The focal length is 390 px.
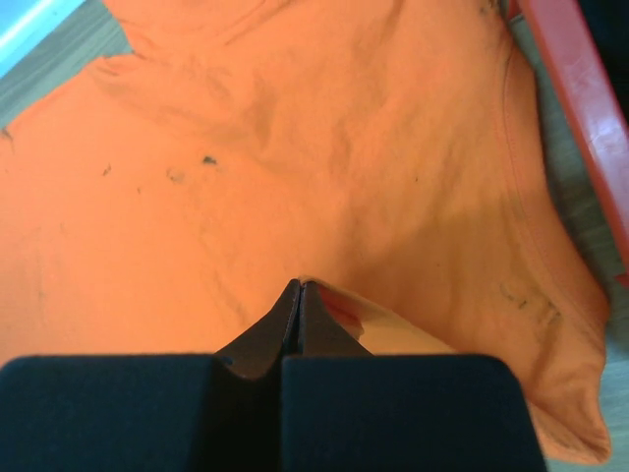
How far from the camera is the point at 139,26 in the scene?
302mm

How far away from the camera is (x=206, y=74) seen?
28.3 cm

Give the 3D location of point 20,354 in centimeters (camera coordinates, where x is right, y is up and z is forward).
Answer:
(-31.8, -12.4, 40.7)

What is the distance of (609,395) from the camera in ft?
0.689

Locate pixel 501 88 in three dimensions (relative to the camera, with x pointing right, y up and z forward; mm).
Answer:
(103, 84, 213)

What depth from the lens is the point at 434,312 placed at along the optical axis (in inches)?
9.38

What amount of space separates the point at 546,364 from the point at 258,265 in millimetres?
192

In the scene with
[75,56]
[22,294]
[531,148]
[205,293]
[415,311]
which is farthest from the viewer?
[22,294]

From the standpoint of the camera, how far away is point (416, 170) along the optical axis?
236 millimetres

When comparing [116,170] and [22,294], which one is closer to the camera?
[116,170]

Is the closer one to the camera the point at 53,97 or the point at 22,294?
the point at 53,97

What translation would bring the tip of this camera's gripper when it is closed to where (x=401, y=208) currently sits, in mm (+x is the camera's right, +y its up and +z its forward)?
(59, 38, 92)

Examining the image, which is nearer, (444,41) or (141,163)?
(444,41)

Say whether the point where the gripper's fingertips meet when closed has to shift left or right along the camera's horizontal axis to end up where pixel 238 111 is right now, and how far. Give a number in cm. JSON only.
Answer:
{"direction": "left", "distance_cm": 5.1}

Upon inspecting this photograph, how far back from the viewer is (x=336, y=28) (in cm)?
24.4

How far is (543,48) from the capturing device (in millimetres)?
143

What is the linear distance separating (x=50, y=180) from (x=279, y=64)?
10.03 inches

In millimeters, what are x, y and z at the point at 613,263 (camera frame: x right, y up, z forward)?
(156, -13, 201)

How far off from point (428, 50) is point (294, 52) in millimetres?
87

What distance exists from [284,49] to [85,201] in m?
0.225

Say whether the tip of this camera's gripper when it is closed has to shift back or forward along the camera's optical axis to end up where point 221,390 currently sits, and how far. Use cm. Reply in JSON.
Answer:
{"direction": "back", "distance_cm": 10.7}

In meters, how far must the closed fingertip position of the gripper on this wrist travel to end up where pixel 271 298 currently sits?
0.139

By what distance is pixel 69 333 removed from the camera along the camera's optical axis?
0.373 metres

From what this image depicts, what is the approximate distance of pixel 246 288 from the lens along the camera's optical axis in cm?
29.0

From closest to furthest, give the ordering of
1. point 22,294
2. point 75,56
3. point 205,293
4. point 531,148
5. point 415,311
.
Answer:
point 531,148
point 415,311
point 205,293
point 75,56
point 22,294

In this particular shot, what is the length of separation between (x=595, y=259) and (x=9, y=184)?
49.7 centimetres

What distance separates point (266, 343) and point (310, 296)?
0.130ft
